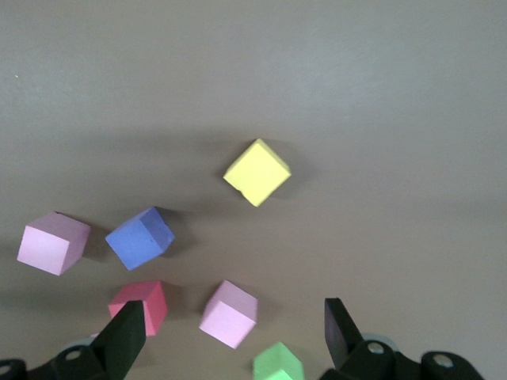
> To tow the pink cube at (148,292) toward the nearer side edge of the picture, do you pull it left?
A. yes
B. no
A.
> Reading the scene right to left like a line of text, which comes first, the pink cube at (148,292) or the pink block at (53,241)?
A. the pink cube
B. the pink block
A.
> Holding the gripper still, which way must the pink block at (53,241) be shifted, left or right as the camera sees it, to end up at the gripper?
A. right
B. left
A.
